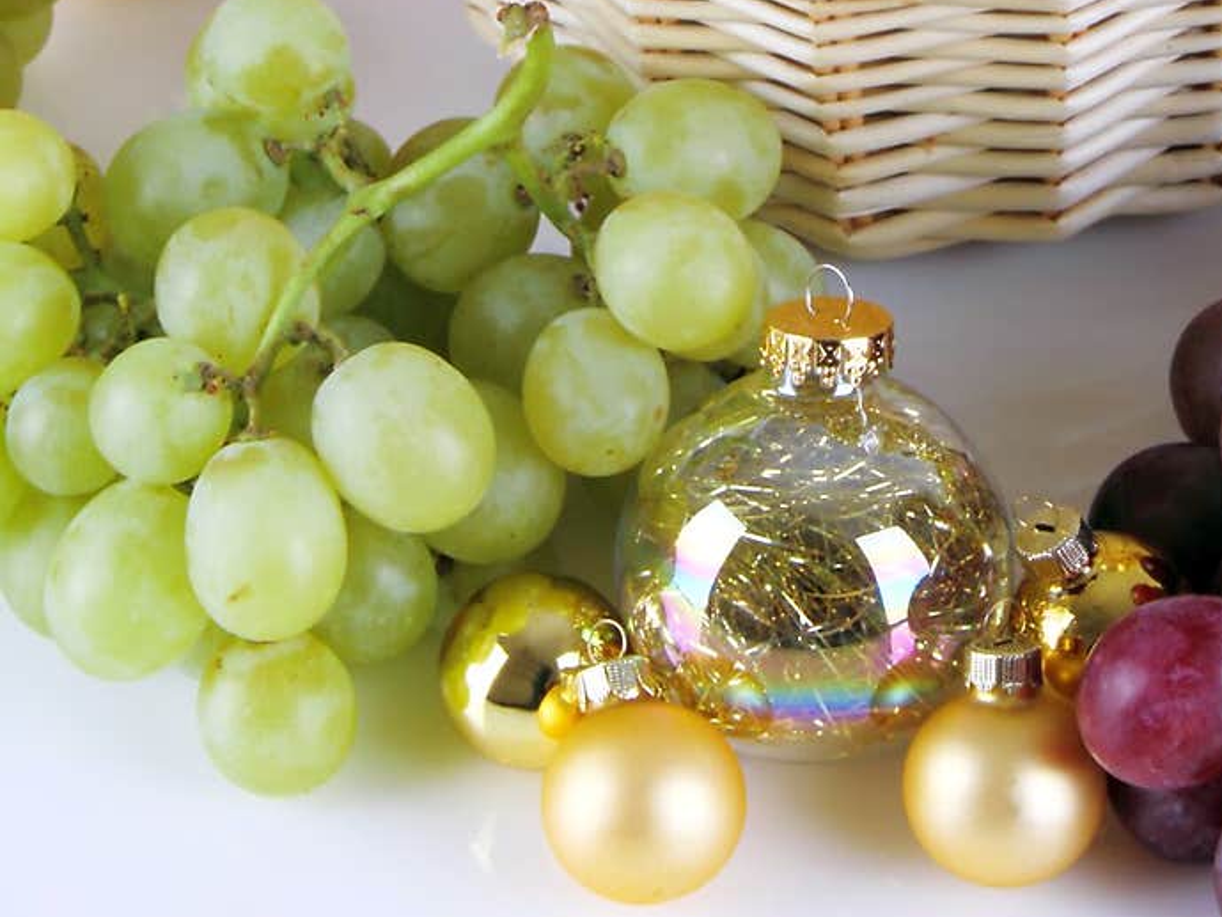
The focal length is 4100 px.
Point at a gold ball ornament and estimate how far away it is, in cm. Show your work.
Location: (1002, 777)
Edges: (992, 644), (1011, 884)
Span in pixels = sqrt((1011 - 992)**2 + (884 - 644)**2) = 241 px
True span ~ 3.1 cm
Distance = focal length * true span / span in pixels = 4100 * 3.1 / 241 = 52.7 cm
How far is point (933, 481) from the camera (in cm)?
53.5
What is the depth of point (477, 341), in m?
0.57
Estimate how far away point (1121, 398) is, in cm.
60.7
